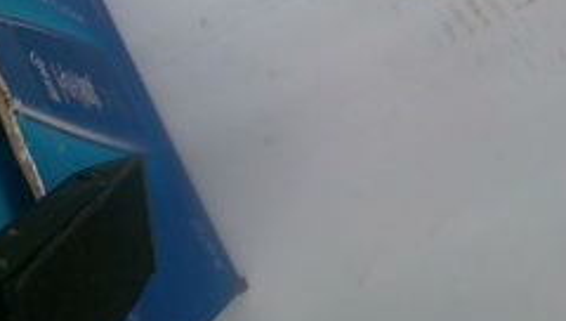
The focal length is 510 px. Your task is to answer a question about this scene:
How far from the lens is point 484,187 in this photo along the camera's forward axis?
1.000 feet

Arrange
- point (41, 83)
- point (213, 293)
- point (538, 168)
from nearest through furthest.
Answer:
point (41, 83) → point (213, 293) → point (538, 168)

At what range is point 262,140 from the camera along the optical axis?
32.2cm

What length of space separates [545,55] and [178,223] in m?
0.239

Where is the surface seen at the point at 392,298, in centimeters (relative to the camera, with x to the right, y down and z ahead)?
(6.7, 8.4, 31.0)

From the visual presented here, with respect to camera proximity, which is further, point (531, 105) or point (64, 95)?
point (531, 105)

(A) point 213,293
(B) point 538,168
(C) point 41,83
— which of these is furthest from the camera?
(B) point 538,168

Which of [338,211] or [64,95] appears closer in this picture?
[64,95]

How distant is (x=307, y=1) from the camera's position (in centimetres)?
32.1

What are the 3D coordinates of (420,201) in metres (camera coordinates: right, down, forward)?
(0.085, 0.025, 0.309)

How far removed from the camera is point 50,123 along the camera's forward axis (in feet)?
0.629

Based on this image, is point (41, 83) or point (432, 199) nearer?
point (41, 83)

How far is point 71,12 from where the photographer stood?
269 millimetres

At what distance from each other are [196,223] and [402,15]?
17.7 cm

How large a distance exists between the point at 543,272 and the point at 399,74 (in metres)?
0.149

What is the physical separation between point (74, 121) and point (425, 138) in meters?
0.197

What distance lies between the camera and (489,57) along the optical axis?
1.004 ft

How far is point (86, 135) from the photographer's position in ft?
0.707

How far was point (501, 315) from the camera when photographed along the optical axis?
302mm

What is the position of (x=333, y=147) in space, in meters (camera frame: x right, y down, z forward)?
(0.032, -0.008, 0.317)

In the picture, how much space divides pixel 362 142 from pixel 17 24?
19.2 centimetres

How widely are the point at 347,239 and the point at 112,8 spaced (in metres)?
0.210

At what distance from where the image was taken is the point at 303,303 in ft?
1.039
